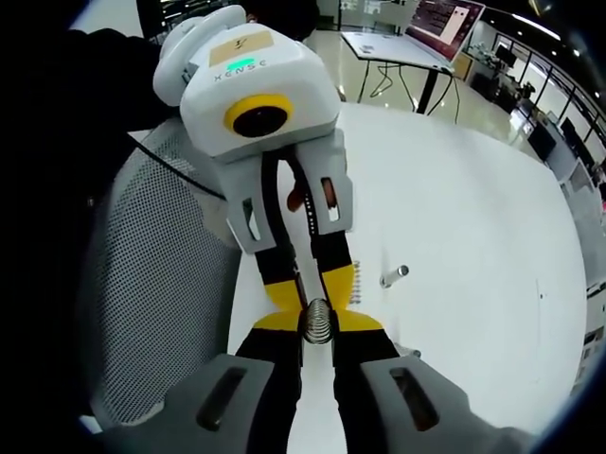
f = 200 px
<question>Identify the one closer to the camera: the surface at (294,150) or the surface at (453,265).</question>
<answer>The surface at (294,150).</answer>
<question>Estimate the distance that separates the surface at (294,150) and the surface at (475,189). (Unit: centimeters)</question>
<answer>39.0 cm.</answer>
<question>At what distance from the camera does the surface at (395,286) appear, in centimeters?</question>
<answer>22.8 cm.</answer>
<question>What's the z-distance of the surface at (475,189) from the camera, in centimeters?</question>
<answer>30.1 cm.</answer>
